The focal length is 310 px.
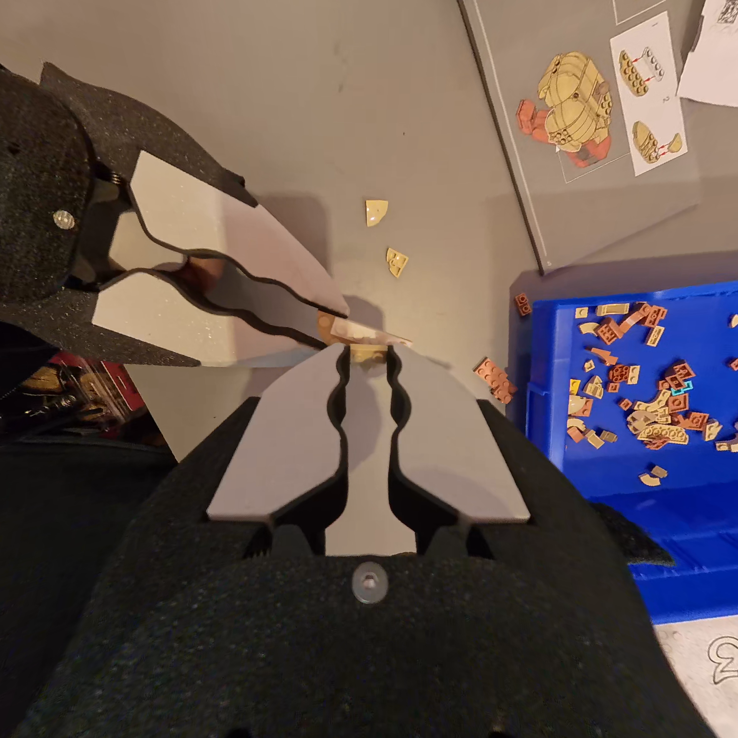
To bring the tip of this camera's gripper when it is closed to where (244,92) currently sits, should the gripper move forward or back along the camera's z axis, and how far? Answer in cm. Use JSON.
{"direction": "forward", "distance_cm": 5.8}

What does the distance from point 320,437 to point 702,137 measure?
0.34 metres

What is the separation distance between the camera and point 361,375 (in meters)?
0.26

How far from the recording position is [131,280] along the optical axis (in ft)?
0.38

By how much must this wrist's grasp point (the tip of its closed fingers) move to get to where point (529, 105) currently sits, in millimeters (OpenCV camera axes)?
(109, -169, 66)

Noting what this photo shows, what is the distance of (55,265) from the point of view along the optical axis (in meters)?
0.11

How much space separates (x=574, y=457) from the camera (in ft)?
0.93

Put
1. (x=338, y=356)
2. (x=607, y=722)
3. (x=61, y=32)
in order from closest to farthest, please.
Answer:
(x=607, y=722) < (x=338, y=356) < (x=61, y=32)

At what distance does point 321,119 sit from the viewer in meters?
0.21

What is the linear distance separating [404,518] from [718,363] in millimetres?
349

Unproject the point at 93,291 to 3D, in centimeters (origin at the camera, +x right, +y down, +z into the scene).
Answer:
(-10.7, -3.0, 12.0)

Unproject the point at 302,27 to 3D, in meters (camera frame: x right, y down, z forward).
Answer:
(-0.042, -0.215, 0.195)

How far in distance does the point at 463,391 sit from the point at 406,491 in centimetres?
4.1

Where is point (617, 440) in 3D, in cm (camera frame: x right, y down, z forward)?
(22.4, 6.4, 28.0)

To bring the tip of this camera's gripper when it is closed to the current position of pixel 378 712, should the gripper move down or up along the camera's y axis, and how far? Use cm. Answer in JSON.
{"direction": "down", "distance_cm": 5.2}

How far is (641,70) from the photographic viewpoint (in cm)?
20.8

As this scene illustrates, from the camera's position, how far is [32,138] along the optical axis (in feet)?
0.33

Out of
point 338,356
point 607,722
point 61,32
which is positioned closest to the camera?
point 607,722

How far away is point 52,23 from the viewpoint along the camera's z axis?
0.19 meters

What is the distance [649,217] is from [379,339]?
0.807 feet

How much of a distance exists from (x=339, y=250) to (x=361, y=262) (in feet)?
0.06

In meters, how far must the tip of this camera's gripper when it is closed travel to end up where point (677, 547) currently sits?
0.30

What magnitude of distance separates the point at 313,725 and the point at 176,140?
155 millimetres

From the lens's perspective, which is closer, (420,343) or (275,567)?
(275,567)

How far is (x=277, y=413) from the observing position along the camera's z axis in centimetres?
8.9

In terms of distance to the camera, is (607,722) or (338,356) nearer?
(607,722)

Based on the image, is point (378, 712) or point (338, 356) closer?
point (378, 712)
